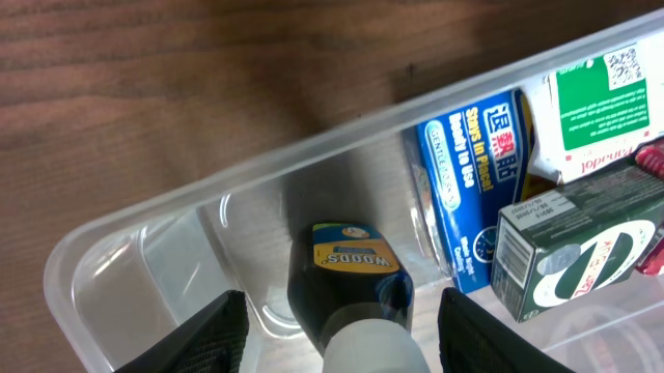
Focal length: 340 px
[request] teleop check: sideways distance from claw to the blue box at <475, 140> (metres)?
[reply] 0.067 m right.
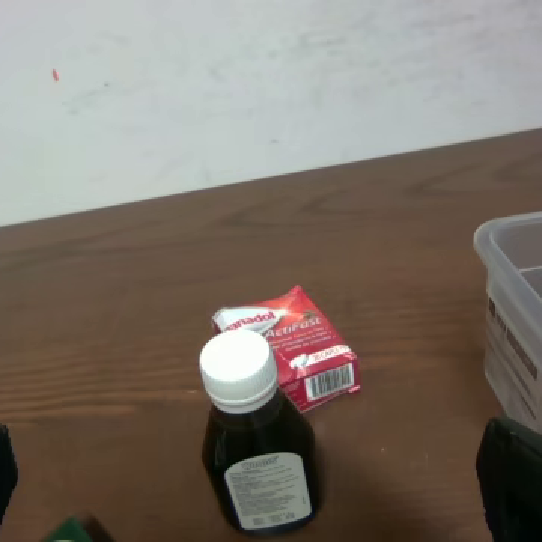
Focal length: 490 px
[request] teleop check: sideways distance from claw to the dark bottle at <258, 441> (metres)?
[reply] 0.011 m right.
